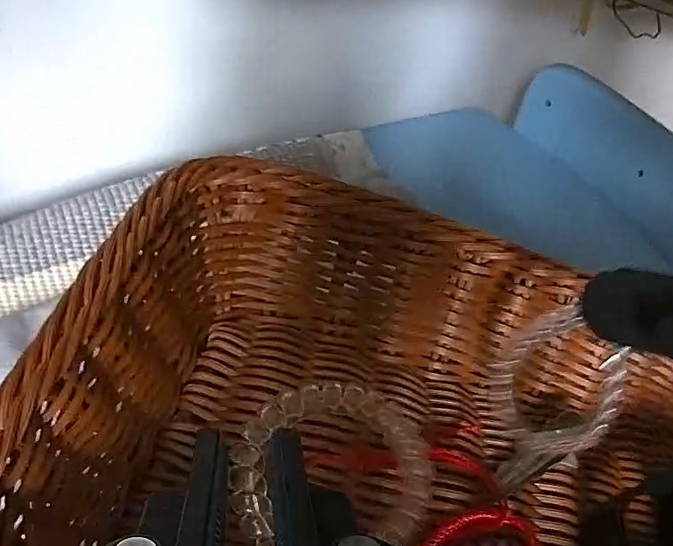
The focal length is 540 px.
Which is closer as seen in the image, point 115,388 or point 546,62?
point 115,388

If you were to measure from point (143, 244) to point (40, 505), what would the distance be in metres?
0.086

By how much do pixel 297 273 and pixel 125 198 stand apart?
0.104 metres

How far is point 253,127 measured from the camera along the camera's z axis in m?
0.308

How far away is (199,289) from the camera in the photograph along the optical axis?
7.77 inches

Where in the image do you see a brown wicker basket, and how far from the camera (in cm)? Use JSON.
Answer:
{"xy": [264, 266], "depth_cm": 21.1}

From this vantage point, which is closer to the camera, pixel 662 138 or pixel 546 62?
pixel 662 138

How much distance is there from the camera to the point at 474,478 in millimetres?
174

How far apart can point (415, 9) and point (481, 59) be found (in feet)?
0.344

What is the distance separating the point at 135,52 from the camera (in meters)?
0.228

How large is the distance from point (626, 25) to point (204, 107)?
0.530m

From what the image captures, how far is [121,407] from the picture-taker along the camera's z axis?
0.490 ft

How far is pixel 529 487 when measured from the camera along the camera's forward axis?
177mm

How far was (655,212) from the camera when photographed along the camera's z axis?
0.359 meters

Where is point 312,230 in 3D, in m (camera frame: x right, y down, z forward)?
(-0.009, -0.016, 0.206)

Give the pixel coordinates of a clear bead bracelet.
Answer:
(334,397)

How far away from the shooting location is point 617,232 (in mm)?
367

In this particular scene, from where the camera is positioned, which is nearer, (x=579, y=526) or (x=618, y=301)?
(x=618, y=301)

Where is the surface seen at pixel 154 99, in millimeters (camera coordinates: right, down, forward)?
(-90, -90, 252)
